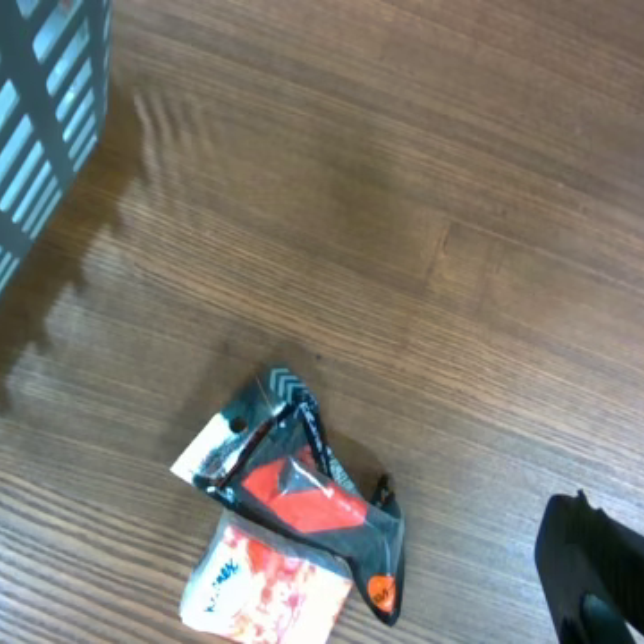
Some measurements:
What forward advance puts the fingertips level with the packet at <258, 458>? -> 169 millimetres
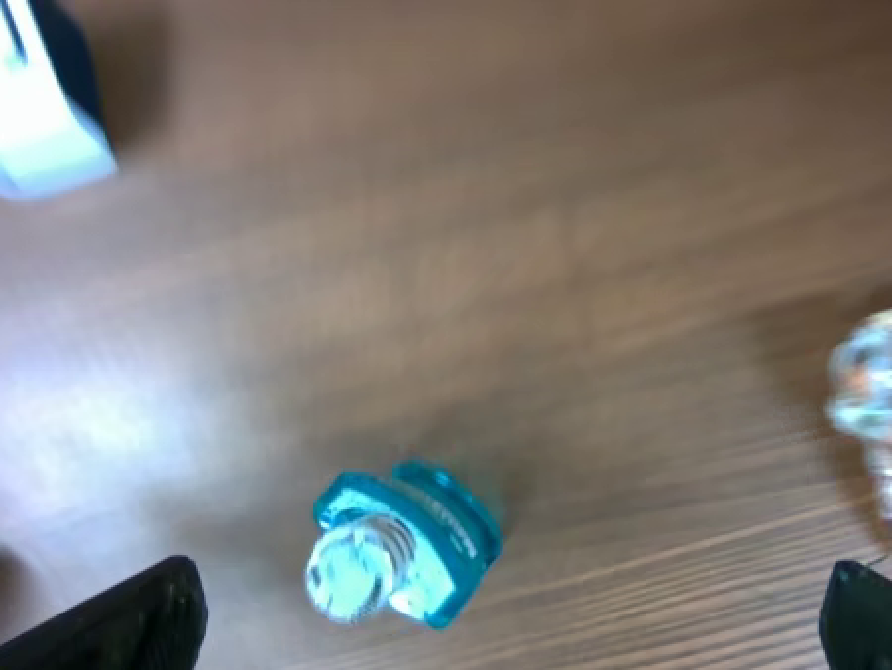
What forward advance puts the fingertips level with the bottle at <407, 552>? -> 116 millimetres
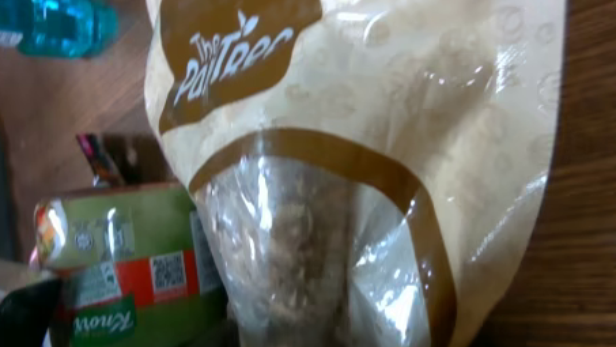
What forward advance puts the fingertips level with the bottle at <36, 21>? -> 188 millimetres
